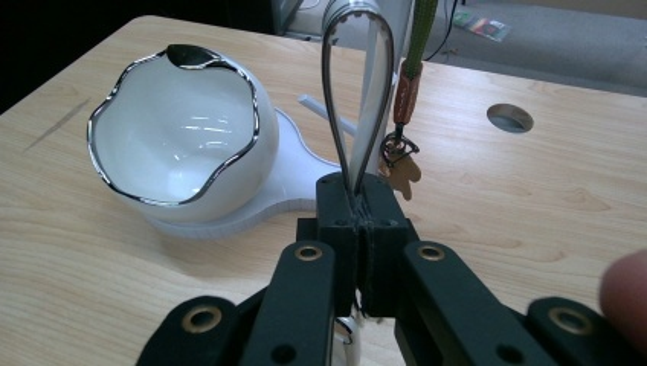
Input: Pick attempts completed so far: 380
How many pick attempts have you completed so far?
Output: 380 pick attempts
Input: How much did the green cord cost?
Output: I can't tell its price from the photo.
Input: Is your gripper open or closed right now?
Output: It's closed
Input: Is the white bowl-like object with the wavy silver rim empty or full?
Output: Empty
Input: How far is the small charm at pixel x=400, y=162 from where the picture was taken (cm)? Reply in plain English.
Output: It's 24.1 centimeters away.
